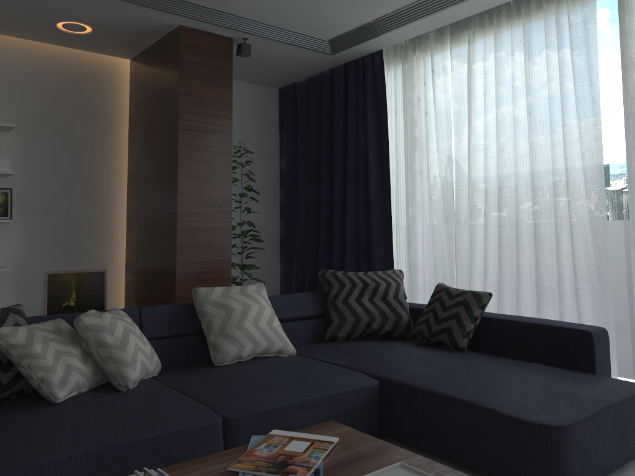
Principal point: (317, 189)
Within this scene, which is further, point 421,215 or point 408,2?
point 421,215

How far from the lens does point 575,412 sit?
2094 millimetres

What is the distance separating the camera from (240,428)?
2.08 metres

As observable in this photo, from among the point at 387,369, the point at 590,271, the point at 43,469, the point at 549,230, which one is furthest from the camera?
the point at 549,230

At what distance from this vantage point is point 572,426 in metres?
1.98

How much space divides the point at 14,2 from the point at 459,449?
380 centimetres

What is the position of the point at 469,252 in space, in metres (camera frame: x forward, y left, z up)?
(3.95, -1.10, -0.46)

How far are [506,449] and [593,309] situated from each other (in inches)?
62.6

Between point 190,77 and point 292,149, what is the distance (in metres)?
1.76

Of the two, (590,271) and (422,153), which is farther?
(422,153)

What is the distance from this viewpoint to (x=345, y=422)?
2396 millimetres

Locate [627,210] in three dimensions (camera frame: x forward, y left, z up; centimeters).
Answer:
(328, -186, -13)

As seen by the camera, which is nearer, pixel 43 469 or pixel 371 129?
pixel 43 469

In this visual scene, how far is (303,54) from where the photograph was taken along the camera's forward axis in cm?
479

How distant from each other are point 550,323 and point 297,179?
323 centimetres

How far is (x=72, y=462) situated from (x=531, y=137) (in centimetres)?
314

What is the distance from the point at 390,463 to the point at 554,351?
164cm

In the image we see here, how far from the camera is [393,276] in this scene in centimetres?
364

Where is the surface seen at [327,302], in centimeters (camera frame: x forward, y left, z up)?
(351, -7, -73)

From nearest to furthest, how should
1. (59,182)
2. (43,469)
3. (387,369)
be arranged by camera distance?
(43,469), (387,369), (59,182)

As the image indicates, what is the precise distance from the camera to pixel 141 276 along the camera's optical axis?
445cm

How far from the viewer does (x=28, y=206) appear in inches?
174

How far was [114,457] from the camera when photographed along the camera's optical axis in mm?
1782
